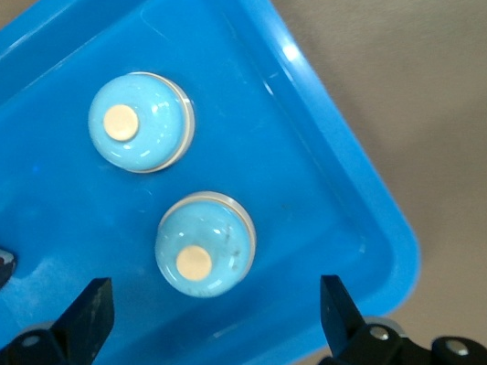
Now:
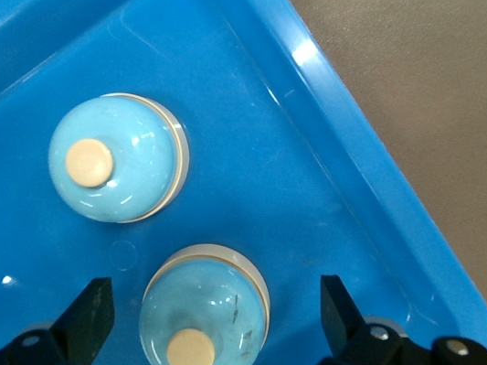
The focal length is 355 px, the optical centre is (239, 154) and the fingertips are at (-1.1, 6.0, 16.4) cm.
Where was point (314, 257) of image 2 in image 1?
[291, 203]
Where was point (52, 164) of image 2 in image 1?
[91, 123]
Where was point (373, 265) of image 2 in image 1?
[336, 211]
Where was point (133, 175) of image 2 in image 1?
[152, 134]
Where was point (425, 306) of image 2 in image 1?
[372, 240]
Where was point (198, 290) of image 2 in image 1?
[200, 220]
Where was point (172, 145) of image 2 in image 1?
[181, 114]
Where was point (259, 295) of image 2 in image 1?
[246, 228]
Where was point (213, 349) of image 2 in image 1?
[210, 260]
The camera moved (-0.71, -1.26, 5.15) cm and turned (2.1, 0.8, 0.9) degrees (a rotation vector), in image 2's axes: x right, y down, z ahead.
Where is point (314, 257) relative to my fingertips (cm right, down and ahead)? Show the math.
Same point in image 1: (291, 203)
Lens distortion: small
Corrected for the turn = (291, 203) rotated by (-2.1, -0.8, -0.9) degrees = (287, 215)
Disparity in y = 215 − 257 = -42 px
Pixels from centre = 215 − 154 = 61 px
Depth = (focal length × move down − pixels from centre × move ahead) ÷ disparity = (355 × (-1.26) − 61 × 5.15) ÷ (-42) = (-447.3 − 314.15) ÷ (-42) = -761.45 ÷ (-42) = 18.1 cm
Right of the camera = (x − centre x) × depth ÷ focal length = (314 − 239) × 18.1 ÷ 355 = 3.8 cm
Down from the camera = (y − centre y) × depth ÷ focal length = (257 − 154) × 18.1 ÷ 355 = 5.3 cm
From the fingertips = (right, down, depth) − fingertips = (3.8, 5.3, 18.1) − (-1.1, 6.0, 16.4) = (4.9, -0.7, 1.7) cm
Would the fingertips close on that exact spot? no
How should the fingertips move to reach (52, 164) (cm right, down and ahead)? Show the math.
Same point in image 1: (91, 123)
Lens distortion: small
Corrected for the turn = (91, 123) rotated by (-2.1, -0.8, -0.9) degrees = (85, 138)
Disparity in x = 85 − 52 = 33 px
Pixels from centre = 85 − 239 = -154 px
Depth = (focal length × move right − pixels from centre × move ahead) ÷ disparity = (355 × (-0.71) − (-154) × 5.15) ÷ 33 = (-252.05 − (-793.1)) ÷ 33 = 541.05 ÷ 33 = 16.4 cm
Right of the camera = (x − centre x) × depth ÷ focal length = (52 − 239) × 16.4 ÷ 355 = -8.6 cm
Down from the camera = (y − centre y) × depth ÷ focal length = (164 − 154) × 16.4 ÷ 355 = 0.5 cm
From the fingertips = (right, down, depth) − fingertips = (-8.6, 0.5, 16.4) − (-1.1, 6.0, 16.4) = (-7.5, -5.5, 0.0) cm
Would the fingertips close on that exact spot? no
